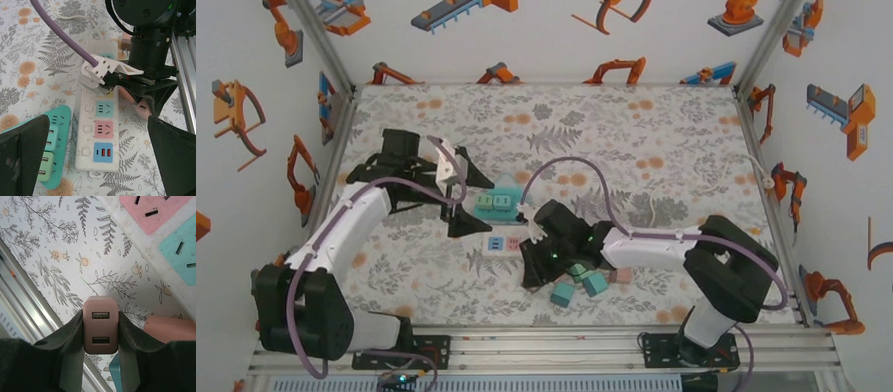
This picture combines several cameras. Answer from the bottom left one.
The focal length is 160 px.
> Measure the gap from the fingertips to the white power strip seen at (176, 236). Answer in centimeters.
8.8
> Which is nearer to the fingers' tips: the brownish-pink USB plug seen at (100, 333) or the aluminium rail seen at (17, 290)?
brownish-pink USB plug
